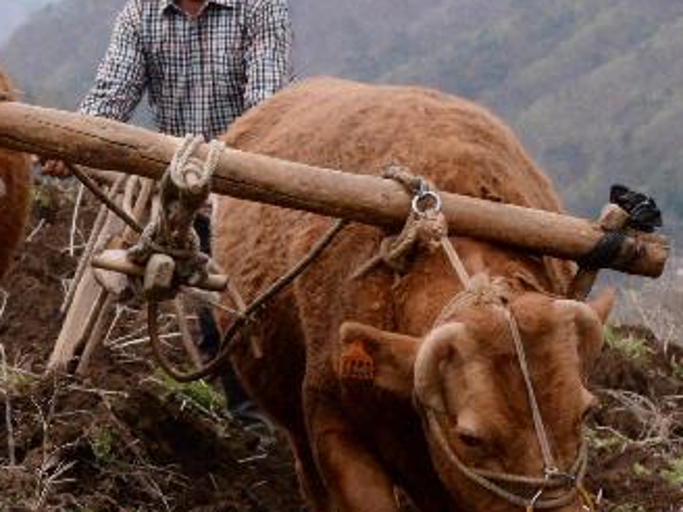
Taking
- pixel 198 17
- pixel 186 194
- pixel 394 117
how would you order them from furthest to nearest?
pixel 198 17, pixel 394 117, pixel 186 194

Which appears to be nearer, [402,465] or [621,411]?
[402,465]

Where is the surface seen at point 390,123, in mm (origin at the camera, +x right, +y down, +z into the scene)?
(179, -480, 6902)

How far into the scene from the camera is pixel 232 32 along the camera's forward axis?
9077 millimetres

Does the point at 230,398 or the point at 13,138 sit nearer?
the point at 13,138

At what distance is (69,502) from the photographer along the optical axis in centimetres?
805

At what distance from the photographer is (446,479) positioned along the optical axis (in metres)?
5.94

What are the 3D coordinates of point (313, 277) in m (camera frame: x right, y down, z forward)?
(-0.10, 0.08, 6.67)

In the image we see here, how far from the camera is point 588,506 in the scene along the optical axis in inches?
225

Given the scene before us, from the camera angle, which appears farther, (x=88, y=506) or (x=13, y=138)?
(x=88, y=506)

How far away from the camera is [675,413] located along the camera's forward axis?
1093 centimetres

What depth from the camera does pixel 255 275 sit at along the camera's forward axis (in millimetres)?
7180

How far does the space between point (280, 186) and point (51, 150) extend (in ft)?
2.35

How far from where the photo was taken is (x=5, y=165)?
728 centimetres

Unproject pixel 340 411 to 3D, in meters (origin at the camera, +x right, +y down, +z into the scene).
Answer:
(0.00, 0.53, 6.49)

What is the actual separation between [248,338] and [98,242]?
1.92 m

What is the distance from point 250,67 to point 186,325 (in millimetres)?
1506

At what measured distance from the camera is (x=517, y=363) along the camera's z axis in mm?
5632

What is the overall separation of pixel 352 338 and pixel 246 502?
2819 mm

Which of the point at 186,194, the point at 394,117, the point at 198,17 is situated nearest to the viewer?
the point at 186,194

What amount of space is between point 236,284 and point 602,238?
1.69 metres

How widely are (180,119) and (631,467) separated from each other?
2.84 m

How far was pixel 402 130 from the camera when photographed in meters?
6.83
